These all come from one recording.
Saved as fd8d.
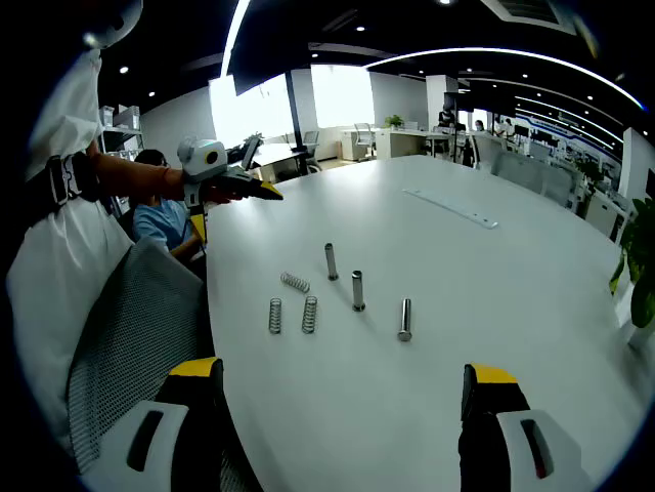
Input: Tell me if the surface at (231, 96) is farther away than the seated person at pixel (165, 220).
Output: Yes
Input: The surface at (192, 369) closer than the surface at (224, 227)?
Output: Yes
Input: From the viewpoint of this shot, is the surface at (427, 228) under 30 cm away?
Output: No
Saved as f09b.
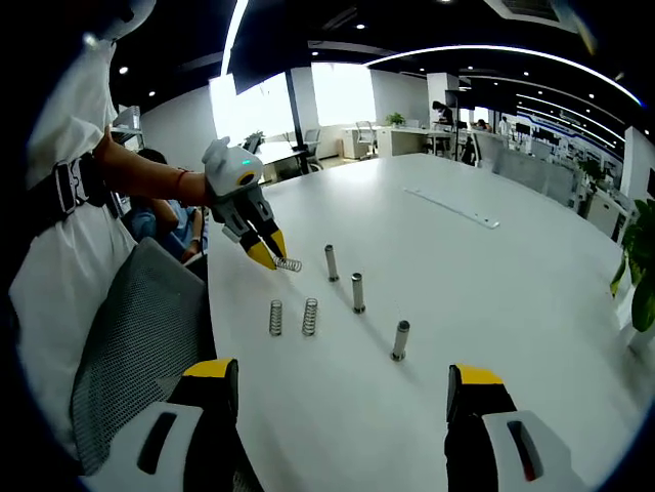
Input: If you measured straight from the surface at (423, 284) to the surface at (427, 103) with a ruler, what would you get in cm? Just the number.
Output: 660.7
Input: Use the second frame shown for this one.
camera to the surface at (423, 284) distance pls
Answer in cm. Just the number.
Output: 30.1
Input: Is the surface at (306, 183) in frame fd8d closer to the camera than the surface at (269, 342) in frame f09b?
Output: No
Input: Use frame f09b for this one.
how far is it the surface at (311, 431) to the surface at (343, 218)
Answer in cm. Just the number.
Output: 42.6
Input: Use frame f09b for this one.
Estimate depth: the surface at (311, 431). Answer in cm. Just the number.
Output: 16.1
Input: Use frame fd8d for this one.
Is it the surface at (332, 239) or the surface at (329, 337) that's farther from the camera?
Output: surface at (332, 239)
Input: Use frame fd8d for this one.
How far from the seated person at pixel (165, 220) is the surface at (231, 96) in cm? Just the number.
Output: 387.9
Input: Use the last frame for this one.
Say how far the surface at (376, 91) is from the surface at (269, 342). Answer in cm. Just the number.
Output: 571.3
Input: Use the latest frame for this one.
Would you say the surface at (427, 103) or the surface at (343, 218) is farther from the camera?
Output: surface at (427, 103)
